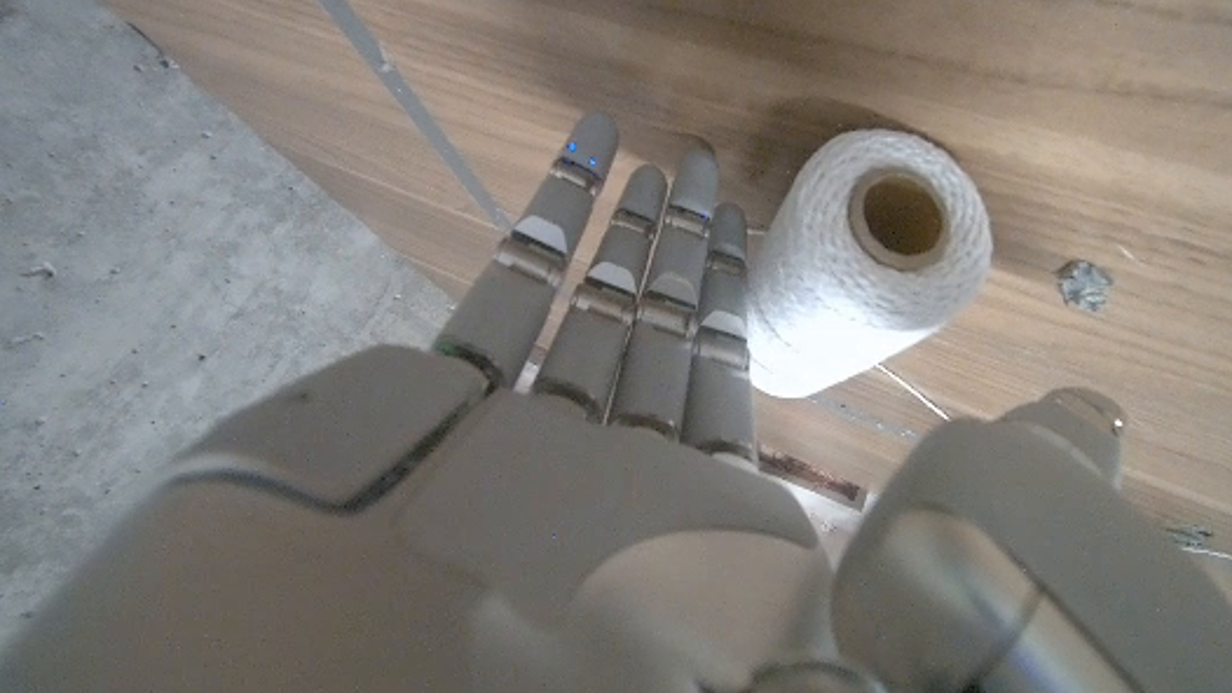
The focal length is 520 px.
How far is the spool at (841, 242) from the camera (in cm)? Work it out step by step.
Real size ≈ 4.6 cm
Endpoints: (801, 169), (901, 349)
Size in pixels = √((901 - 801)² + (349 - 169)²) = 206 px
Depth = focal length × real size / size in pixels = 520 × 4.6 / 206 = 11.6 cm
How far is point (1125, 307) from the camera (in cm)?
15.2
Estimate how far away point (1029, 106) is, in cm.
11.1
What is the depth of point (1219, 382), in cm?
16.4
